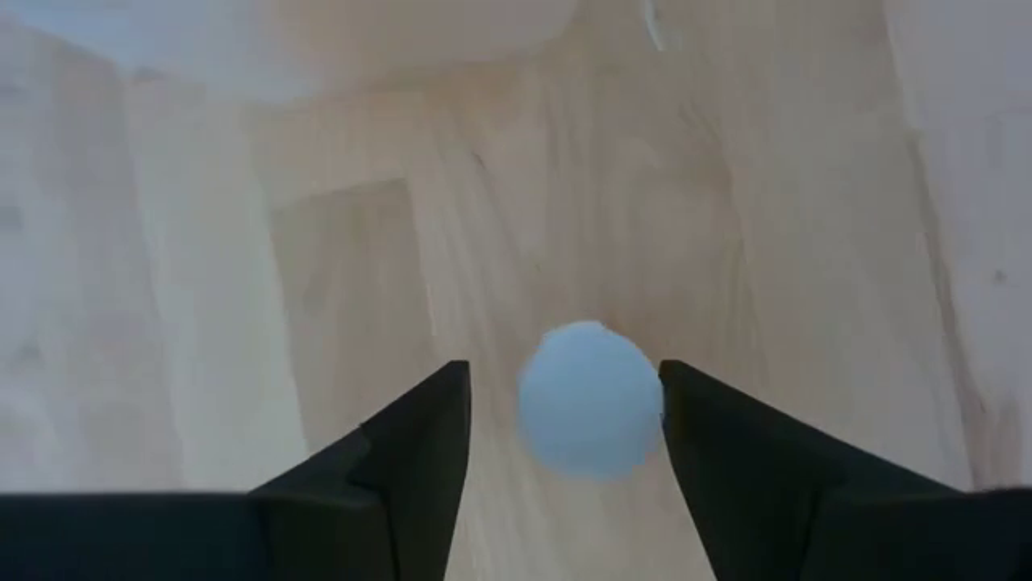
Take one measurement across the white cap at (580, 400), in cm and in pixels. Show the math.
Physical span ≈ 2.6 cm
Opposite edges: (518, 400), (663, 400)
Apparent span = 663 - 518 = 145 px
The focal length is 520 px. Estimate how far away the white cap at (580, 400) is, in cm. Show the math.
Distance = focal length * physical span / apparent span = 520 * 2.6 / 145 = 9.3 cm
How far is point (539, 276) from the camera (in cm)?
14.7
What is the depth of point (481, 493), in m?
0.150
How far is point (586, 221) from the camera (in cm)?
14.5
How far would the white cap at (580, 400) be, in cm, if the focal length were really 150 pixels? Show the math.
Distance = focal length * physical span / apparent span = 150 * 2.6 / 145 = 2.7 cm
